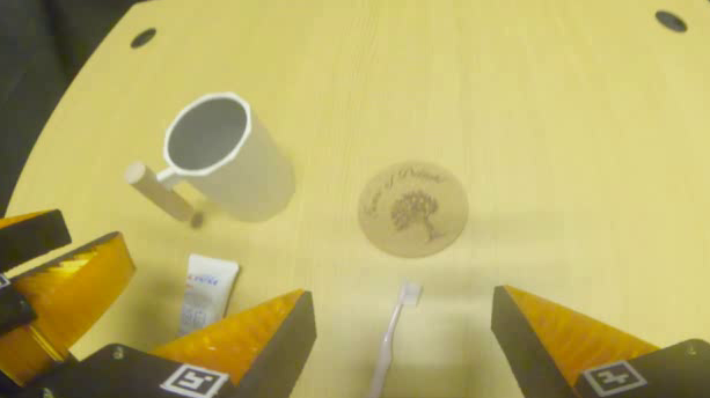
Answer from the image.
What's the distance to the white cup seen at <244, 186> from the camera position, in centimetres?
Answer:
That's 26.1 cm.
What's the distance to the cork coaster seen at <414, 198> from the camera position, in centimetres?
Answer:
That's 30.2 cm.
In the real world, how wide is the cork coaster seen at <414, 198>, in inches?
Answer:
That'd be about 3.4 in.
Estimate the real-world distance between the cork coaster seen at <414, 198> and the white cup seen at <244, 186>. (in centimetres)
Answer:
Just about 13.1 cm.
